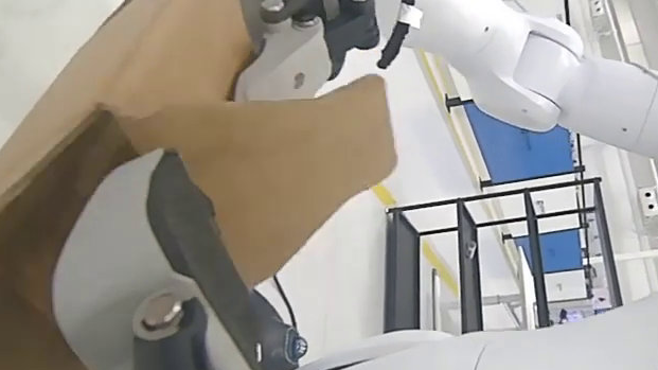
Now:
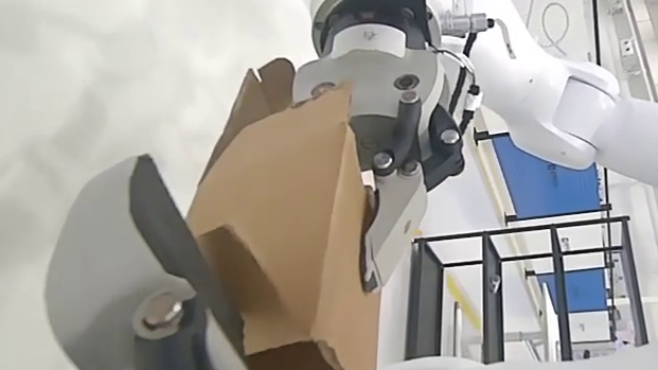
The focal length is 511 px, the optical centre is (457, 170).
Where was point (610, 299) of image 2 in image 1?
[586, 258]
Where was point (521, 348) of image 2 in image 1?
[500, 311]
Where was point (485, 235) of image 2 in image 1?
[460, 202]
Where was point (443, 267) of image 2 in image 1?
[419, 236]
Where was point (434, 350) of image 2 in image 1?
[413, 320]
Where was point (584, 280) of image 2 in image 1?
[559, 241]
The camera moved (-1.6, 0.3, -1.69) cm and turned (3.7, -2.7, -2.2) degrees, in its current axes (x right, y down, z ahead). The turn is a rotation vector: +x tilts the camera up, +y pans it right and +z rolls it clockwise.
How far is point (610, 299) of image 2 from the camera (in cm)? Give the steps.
Same point in image 1: (586, 258)
Lens distortion: small
Corrected for the turn = (586, 258) rotated by (-3.7, 2.7, 2.2) degrees = (610, 299)
Disparity in x = 610 - 610 = 0 px, too small to triangulate
Depth: about 347.0 cm
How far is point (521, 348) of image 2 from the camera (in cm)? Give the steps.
Same point in image 1: (500, 311)
Lens distortion: small
Corrected for the turn = (500, 311) rotated by (-3.7, 2.7, 2.2) degrees = (519, 350)
Disparity in x = 519 - 521 = -2 px, too small to triangulate
Depth: about 339.6 cm
